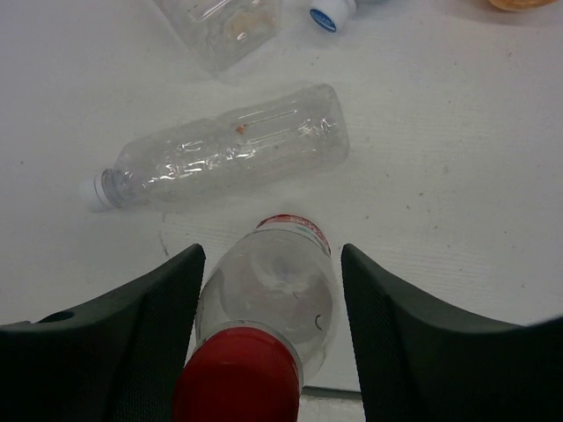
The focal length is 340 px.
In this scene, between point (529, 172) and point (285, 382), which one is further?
point (529, 172)

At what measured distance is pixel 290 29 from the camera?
0.285 meters

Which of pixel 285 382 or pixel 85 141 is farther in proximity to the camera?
pixel 85 141

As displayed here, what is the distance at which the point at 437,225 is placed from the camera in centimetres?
29.7

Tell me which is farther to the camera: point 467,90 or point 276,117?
point 467,90

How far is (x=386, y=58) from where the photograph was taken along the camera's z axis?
0.284 meters

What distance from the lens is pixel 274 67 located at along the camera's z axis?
0.289 m

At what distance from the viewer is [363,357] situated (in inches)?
4.41

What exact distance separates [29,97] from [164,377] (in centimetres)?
31.5

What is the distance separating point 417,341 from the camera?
0.236 ft

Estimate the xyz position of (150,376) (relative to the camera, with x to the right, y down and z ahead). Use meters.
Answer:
(-0.037, 0.045, 0.094)

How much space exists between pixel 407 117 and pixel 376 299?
0.229m

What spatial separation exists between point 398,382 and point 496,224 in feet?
0.864

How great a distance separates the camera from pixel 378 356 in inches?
3.85

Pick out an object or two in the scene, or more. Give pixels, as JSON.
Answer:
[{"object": "clear red-capped bottle", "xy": [268, 299]}, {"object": "clear white-capped bottle", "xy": [220, 158]}]

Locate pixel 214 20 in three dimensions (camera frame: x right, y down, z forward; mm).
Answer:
(-47, -125, 221)

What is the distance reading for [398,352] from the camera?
0.272 feet

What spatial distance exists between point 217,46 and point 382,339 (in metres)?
0.265
